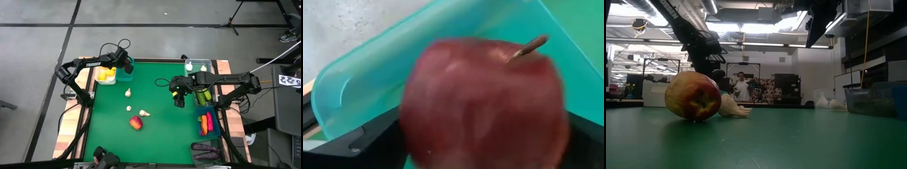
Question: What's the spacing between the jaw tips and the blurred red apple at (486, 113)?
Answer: 3.7cm

